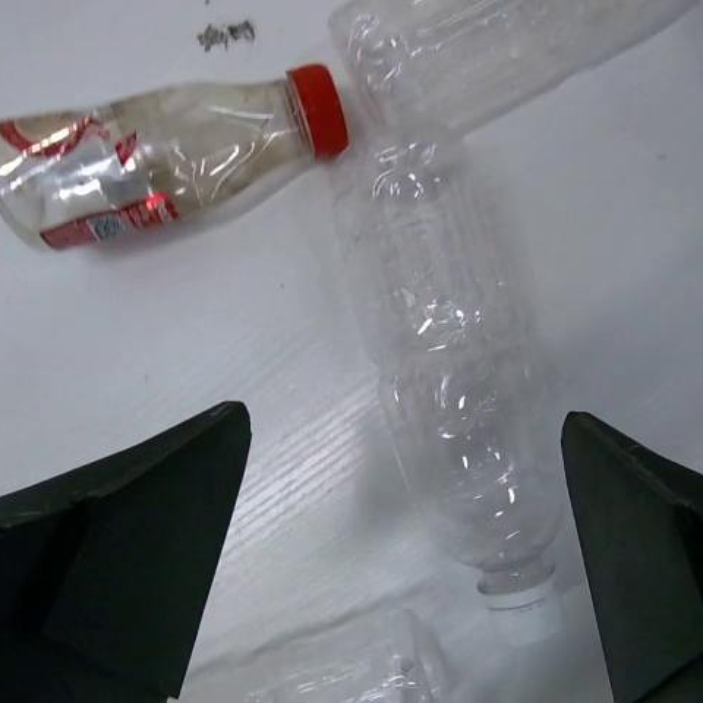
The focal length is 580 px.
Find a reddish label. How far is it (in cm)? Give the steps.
Pixel: (109, 226)
Opposite edges: (48, 244), (171, 205)
Apparent span = √((171 - 48)² + (244 - 205)²) = 129 px
Actual span ≈ 5.3 cm
Depth = focal length × actual span / apparent span = 580 × 5.3 / 129 = 23.8 cm
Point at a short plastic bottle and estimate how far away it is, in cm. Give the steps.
Pixel: (141, 161)
Opposite edges: (151, 92), (176, 219)
Apparent span = √((176 - 151)² + (219 - 92)²) = 129 px
Actual span ≈ 5.2 cm
Depth = focal length × actual span / apparent span = 580 × 5.2 / 129 = 23.4 cm
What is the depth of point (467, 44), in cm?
29.1
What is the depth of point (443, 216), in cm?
28.1
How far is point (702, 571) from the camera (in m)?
0.074
